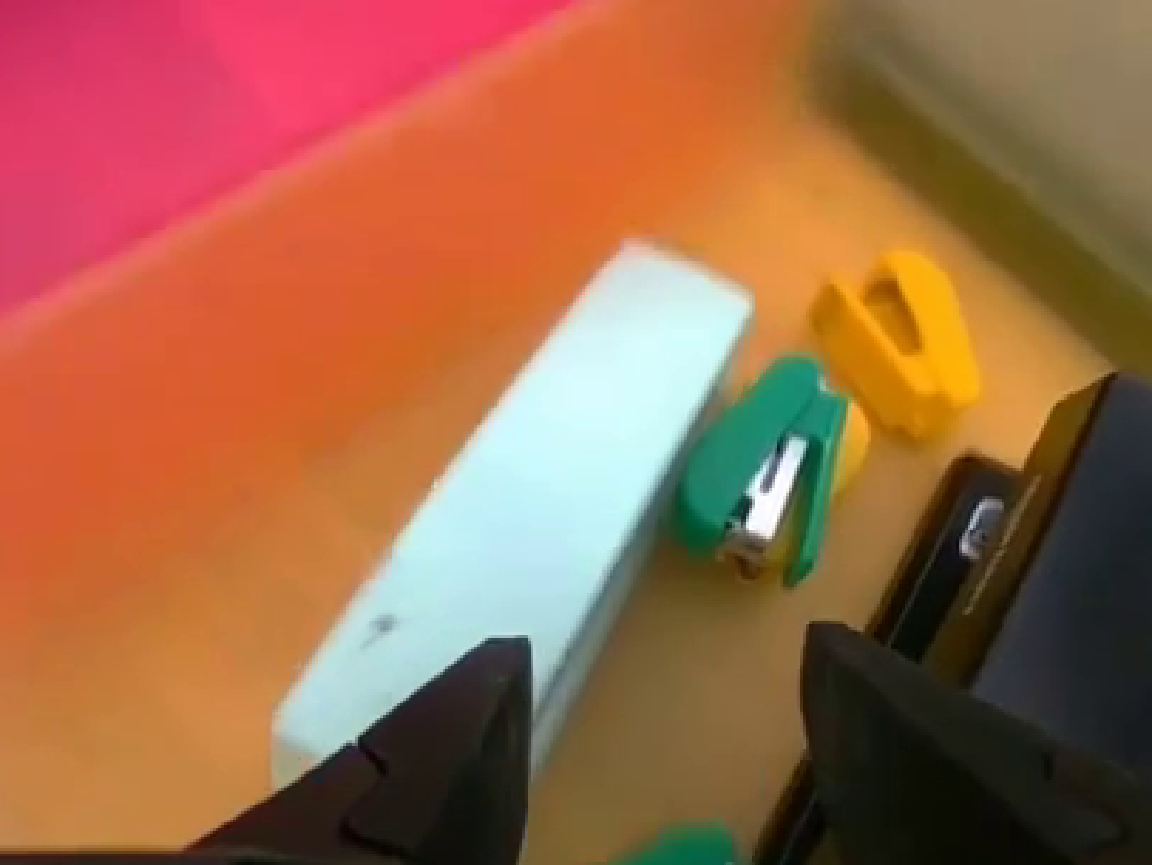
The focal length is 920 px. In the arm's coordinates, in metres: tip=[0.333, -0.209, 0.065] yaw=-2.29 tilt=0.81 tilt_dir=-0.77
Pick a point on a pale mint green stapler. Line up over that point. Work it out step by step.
Pale mint green stapler: at (520, 528)
Spot straight below the gripper: (609, 765)
Error right in the picture ≈ -0.018 m
Error up in the picture ≈ 0.022 m
Picture right, in the arm's axes = (cos(yaw), sin(yaw)) = (cos(-2.29), sin(-2.29)) = (-0.659, -0.752)
Picture up, in the arm's axes = (-sin(yaw), cos(yaw)) = (0.752, -0.659)
Move = error right × picture right + error up × picture up = -0.018 × (-0.659, -0.752) + 0.022 × (0.752, -0.659) = (0.028, -0.001) m
Target = tip + move = (0.333, -0.209) + (0.028, -0.001) = (0.361, -0.210) m
Length of the move = √(0.028² + (-0.001)²) = 0.028 m
Lined up already (within 0.02 m)? 0.028 ≥ 0.02, so no
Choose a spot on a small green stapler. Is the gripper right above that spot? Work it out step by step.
Small green stapler: at (770, 483)
Spot straight below the gripper: (609, 765)
Error right in the picture ≈ 0.026 m
Error up in the picture ≈ 0.044 m
Picture right, in the arm's axes = (cos(yaw), sin(yaw)) = (cos(-2.29), sin(-2.29)) = (-0.659, -0.752)
Picture up, in the arm's axes = (-sin(yaw), cos(yaw)) = (0.752, -0.659)
Move = error right × picture right + error up × picture up = 0.026 × (-0.659, -0.752) + 0.044 × (0.752, -0.659) = (0.016, -0.049) m
Target = tip + move = (0.333, -0.209) + (0.016, -0.049) = (0.349, -0.258) m
Length of the move = √(0.016² + (-0.049)²) = 0.052 m
Lined up (within 0.02 m)? 0.052 ≥ 0.02, so no
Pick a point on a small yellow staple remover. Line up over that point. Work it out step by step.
Small yellow staple remover: at (900, 330)
Spot straight below the gripper: (609, 765)
Error right in the picture ≈ 0.065 m
Error up in the picture ≈ 0.093 m
Picture right, in the arm's axes = (cos(yaw), sin(yaw)) = (cos(-2.29), sin(-2.29)) = (-0.659, -0.752)
Picture up, in the arm's axes = (-sin(yaw), cos(yaw)) = (0.752, -0.659)
Move = error right × picture right + error up × picture up = 0.065 × (-0.659, -0.752) + 0.093 × (0.752, -0.659) = (0.027, -0.110) m
Target = tip + move = (0.333, -0.209) + (0.027, -0.110) = (0.360, -0.319) m
Length of the move = √(0.027² + (-0.110)²) = 0.113 m
Lined up already (within 0.02 m)? 0.113 ≥ 0.02, so no
